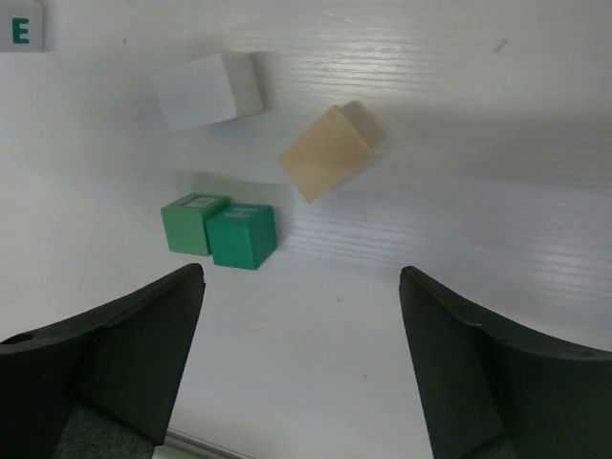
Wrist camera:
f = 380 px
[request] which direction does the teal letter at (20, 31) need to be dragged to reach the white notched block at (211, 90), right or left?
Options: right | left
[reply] right
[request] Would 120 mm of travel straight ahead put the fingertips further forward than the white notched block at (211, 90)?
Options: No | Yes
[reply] Yes
